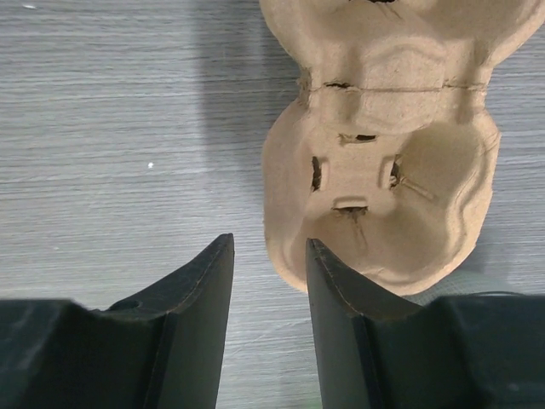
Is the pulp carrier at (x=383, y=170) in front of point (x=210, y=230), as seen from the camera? Yep.
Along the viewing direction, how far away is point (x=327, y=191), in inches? 7.2 inches.
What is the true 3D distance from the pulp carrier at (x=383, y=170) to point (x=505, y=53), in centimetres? 7.5 centimetres.
